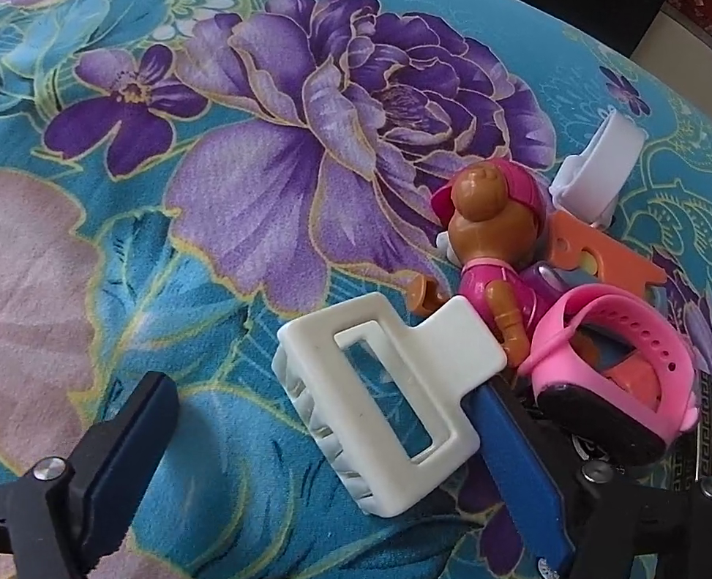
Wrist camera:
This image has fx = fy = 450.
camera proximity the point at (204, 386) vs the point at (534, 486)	the point at (534, 486)
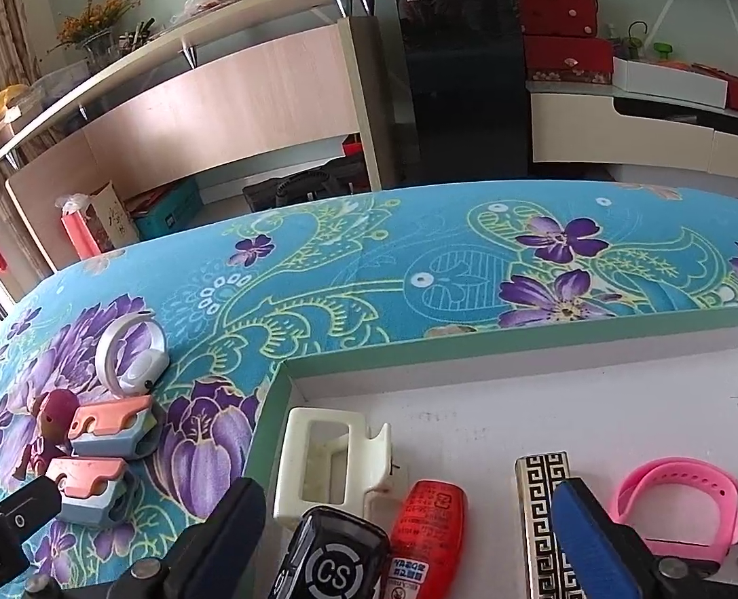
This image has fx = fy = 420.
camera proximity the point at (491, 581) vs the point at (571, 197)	the point at (491, 581)
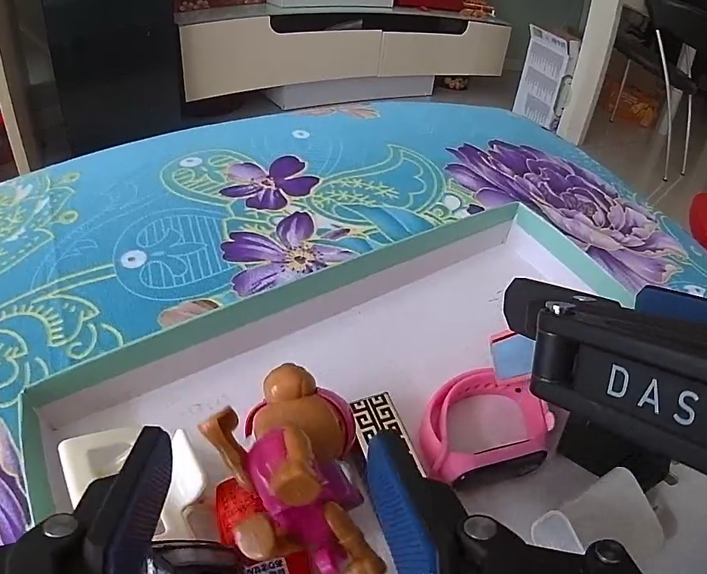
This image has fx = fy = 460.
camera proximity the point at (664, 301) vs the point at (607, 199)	the point at (664, 301)
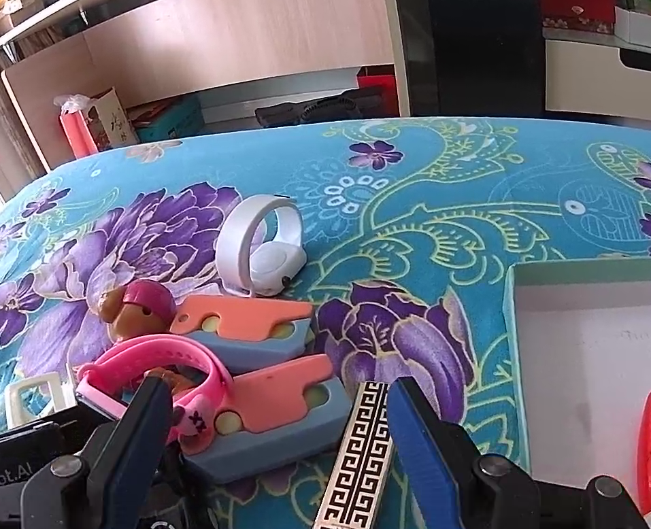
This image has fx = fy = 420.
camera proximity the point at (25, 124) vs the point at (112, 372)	the point at (112, 372)
